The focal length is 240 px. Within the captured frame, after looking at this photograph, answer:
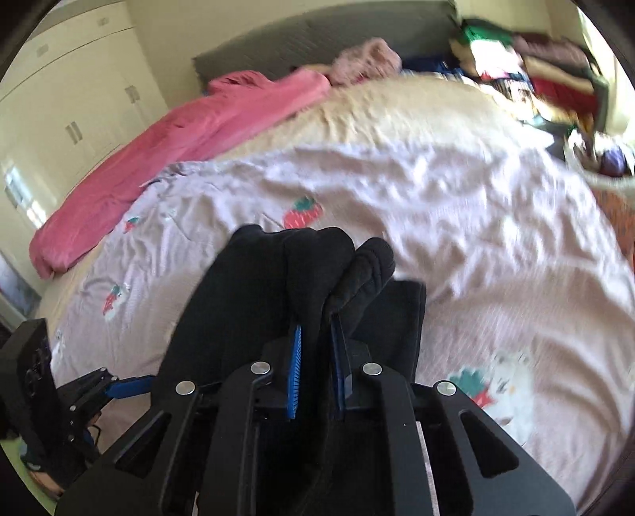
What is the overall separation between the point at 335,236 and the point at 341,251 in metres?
0.01

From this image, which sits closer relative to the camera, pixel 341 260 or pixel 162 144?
pixel 341 260

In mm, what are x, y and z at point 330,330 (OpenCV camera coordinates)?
(6, 31, 104)

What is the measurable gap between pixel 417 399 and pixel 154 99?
312.1 cm

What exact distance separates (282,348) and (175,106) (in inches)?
118.61

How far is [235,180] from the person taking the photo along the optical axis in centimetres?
45.9

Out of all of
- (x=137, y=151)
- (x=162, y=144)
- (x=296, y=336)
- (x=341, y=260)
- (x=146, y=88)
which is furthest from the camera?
(x=146, y=88)

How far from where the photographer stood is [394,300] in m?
0.20

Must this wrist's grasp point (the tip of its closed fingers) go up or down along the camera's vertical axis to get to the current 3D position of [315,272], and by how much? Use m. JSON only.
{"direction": "up", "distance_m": 0.030}

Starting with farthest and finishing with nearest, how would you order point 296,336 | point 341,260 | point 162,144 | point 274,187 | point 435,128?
point 162,144 → point 435,128 → point 274,187 → point 341,260 → point 296,336

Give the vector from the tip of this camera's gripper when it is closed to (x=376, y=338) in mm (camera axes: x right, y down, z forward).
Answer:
(45, 24, 47)

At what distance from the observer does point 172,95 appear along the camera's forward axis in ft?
6.13

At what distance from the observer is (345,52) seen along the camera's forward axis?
3.623ft

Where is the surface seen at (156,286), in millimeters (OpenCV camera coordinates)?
(-253, 42, 329)

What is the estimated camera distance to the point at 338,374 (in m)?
0.07

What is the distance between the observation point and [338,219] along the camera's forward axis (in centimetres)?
29.8

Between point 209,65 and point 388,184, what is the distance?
220.7 centimetres

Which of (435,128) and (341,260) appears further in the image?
(435,128)

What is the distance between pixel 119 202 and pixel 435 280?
97.4 cm

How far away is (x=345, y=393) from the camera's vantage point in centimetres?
6.7

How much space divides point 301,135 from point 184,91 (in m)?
2.30

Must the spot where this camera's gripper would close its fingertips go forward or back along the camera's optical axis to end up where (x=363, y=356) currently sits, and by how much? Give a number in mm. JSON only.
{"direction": "back", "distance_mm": 45}

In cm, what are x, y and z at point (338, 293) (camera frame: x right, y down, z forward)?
(1.1, 1.6, 11.5)

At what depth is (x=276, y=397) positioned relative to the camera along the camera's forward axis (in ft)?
0.21

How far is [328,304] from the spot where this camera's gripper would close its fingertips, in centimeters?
2.3

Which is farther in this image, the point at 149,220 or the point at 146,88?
the point at 146,88

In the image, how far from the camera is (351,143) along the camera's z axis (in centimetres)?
50.1
